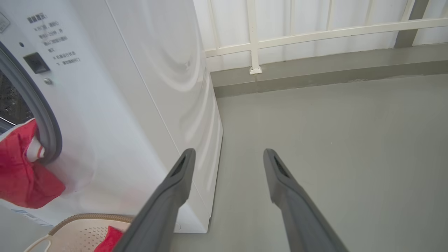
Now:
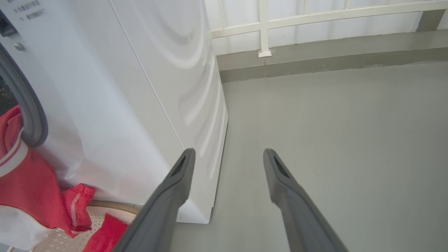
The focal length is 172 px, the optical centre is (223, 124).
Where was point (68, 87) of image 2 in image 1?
[90, 114]
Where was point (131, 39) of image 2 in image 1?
[142, 73]
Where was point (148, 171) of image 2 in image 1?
[153, 183]
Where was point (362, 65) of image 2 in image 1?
[345, 80]
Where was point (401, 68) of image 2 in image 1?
[381, 82]
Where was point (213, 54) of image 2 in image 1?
[208, 72]
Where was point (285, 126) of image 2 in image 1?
[276, 138]
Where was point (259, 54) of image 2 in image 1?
[251, 71]
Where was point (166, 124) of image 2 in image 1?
[168, 141]
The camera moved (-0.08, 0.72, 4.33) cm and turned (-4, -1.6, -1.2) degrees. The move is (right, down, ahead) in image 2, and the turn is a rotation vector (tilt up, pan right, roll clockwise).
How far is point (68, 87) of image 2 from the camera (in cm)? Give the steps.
Same point in image 1: (90, 114)
Lens distortion: too large to triangulate
Estimated depth: about 17.3 cm
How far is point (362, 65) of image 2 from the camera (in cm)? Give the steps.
Same point in image 1: (345, 80)
Lens distortion: small
With the camera's turn undone = (345, 80) rotated by (4, 1.6, 1.2) degrees = (356, 69)
Shift in x = 356 - 362 = -6 px, too small to triangulate
Estimated depth: about 84.6 cm
